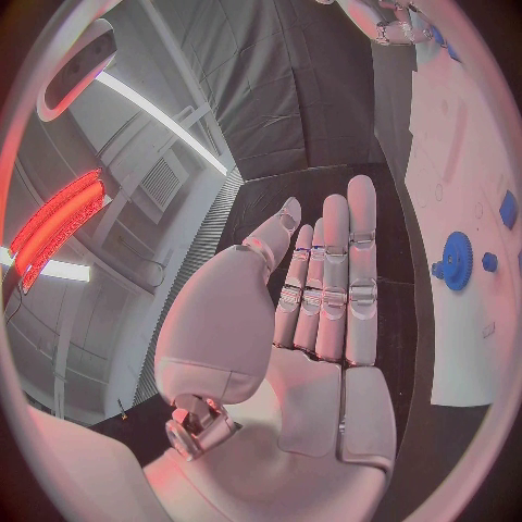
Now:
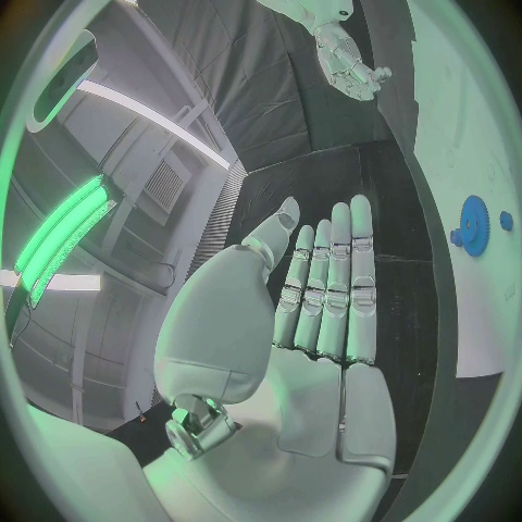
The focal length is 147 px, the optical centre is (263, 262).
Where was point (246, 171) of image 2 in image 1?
[242, 179]
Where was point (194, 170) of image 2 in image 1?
[191, 171]
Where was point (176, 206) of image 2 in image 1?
[171, 205]
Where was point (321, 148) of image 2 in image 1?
[317, 165]
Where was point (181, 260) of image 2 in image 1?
[171, 260]
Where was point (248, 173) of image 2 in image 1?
[245, 181]
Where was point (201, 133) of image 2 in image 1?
[202, 135]
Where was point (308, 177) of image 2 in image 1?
[302, 193]
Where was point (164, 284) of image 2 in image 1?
[153, 283]
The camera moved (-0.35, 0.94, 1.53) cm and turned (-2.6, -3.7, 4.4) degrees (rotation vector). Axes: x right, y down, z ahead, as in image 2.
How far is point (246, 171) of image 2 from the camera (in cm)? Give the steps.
In image 1: (242, 179)
Lens distortion: too large to triangulate
Depth by eye ~ 145.4 cm
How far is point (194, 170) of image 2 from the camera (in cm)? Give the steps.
In image 1: (191, 171)
Lens distortion: too large to triangulate
Depth by eye ~ 177.8 cm
